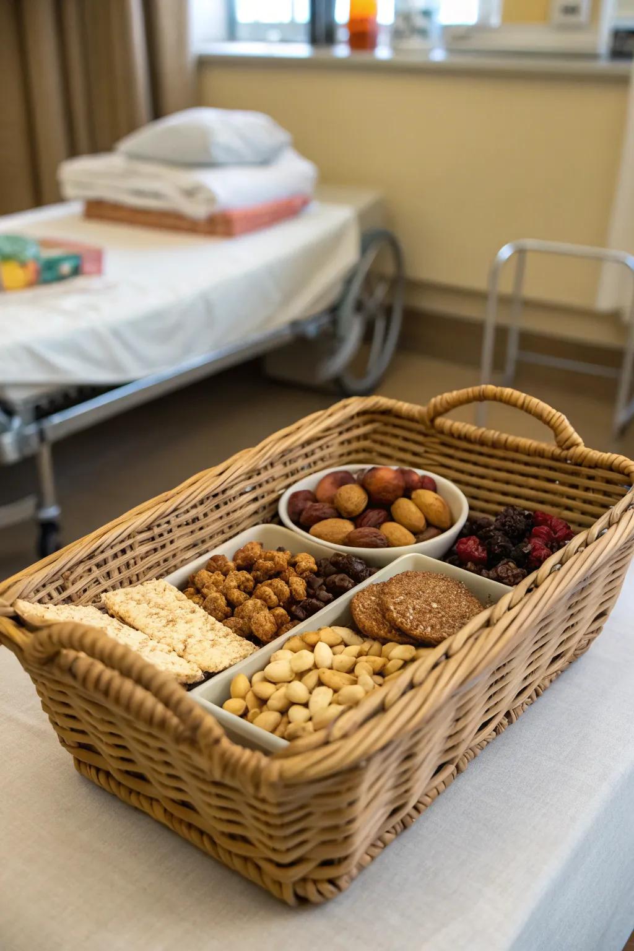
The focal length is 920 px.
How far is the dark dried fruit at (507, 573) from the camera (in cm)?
87.7
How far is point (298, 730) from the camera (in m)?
0.654
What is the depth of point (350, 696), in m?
0.670
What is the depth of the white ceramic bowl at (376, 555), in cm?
97.9
